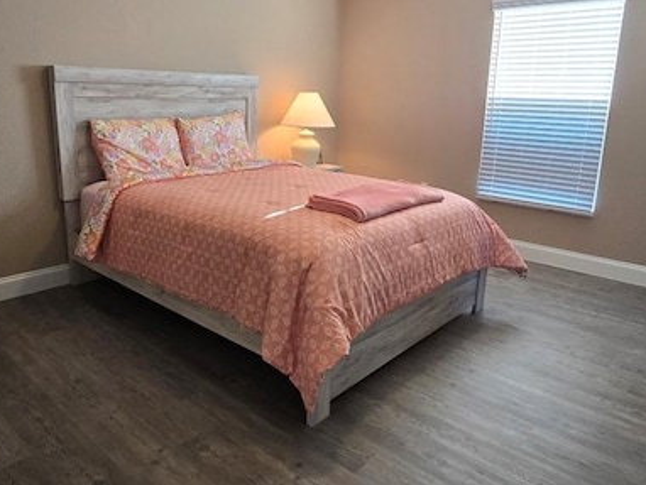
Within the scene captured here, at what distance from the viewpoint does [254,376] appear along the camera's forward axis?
7.42 feet

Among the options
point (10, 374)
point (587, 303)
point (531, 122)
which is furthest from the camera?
point (531, 122)

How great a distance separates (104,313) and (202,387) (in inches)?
39.7

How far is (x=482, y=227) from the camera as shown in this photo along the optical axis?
2.75m

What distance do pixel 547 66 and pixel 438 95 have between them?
87cm

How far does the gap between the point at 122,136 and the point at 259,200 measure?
3.88 feet

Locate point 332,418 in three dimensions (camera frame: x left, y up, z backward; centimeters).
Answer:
(-3, -69, -201)

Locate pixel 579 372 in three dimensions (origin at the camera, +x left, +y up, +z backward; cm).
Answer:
(-120, -60, -242)

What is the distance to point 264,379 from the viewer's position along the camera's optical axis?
2.24 metres

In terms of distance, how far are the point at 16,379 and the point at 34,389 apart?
14cm

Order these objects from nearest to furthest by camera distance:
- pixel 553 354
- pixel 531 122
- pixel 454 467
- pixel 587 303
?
pixel 454 467 < pixel 553 354 < pixel 587 303 < pixel 531 122

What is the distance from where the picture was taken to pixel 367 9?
4.44m

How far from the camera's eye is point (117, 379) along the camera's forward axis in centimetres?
219

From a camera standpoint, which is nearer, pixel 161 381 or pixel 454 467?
pixel 454 467

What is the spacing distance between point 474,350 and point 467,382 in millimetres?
311

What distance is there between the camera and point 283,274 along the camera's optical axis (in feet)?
6.09

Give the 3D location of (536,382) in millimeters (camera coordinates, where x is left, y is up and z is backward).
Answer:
(-967, -627, -2326)

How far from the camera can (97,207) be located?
272 cm

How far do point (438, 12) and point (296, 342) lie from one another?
335cm

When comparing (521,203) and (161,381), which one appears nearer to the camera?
(161,381)

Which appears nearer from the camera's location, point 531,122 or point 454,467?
point 454,467

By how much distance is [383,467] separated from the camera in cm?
178

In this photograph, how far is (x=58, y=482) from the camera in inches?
63.9
